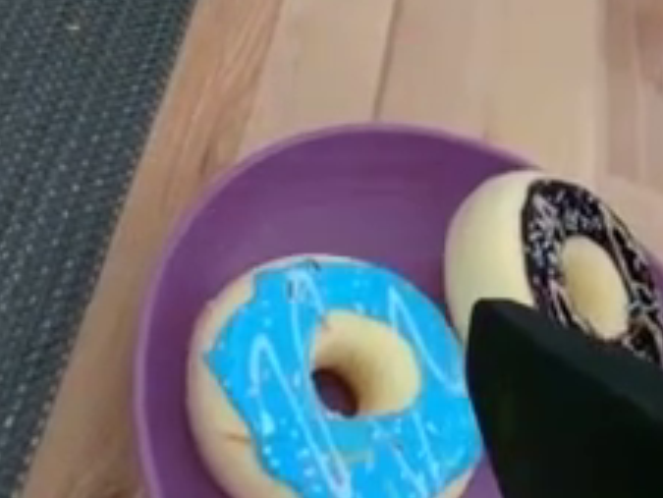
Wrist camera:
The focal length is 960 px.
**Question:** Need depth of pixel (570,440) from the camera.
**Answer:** 93 mm

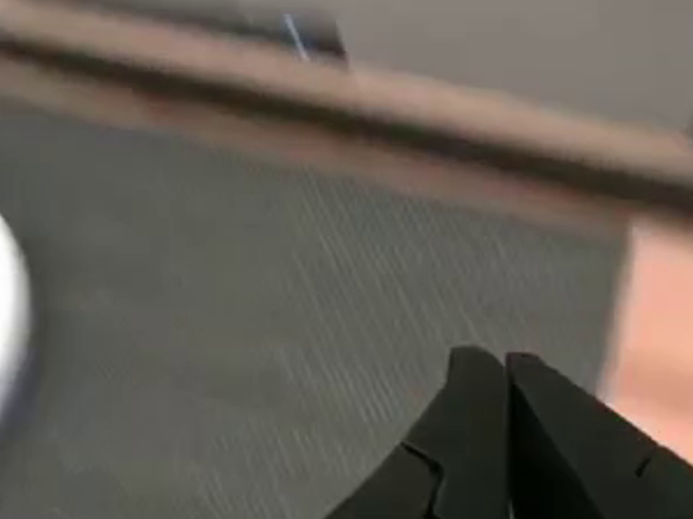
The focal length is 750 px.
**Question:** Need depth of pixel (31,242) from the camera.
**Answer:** 399 mm

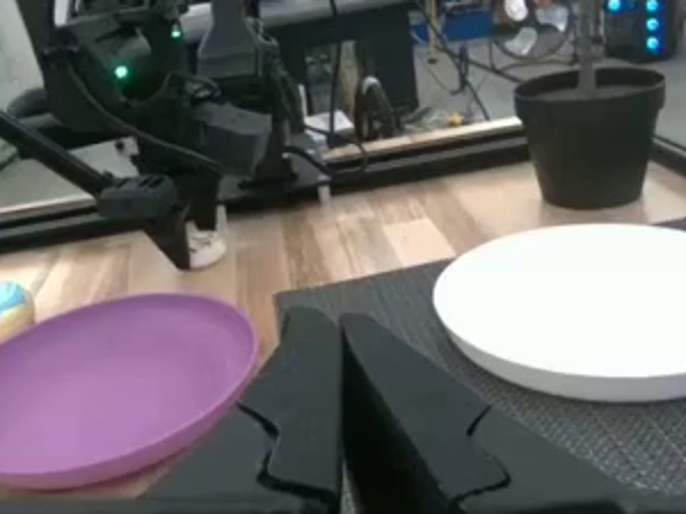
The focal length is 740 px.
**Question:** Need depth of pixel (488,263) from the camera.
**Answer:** 533 mm

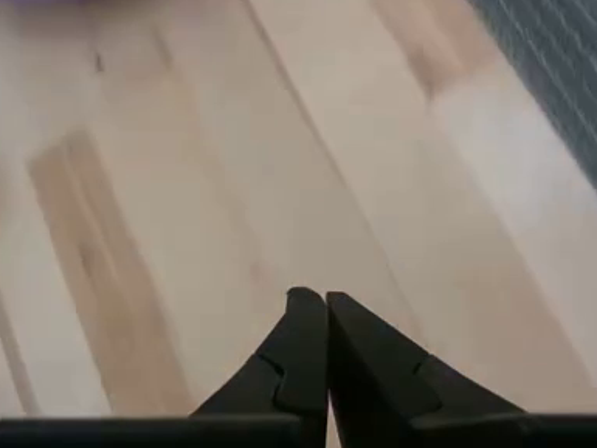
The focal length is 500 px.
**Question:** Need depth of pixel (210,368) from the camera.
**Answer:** 205 mm

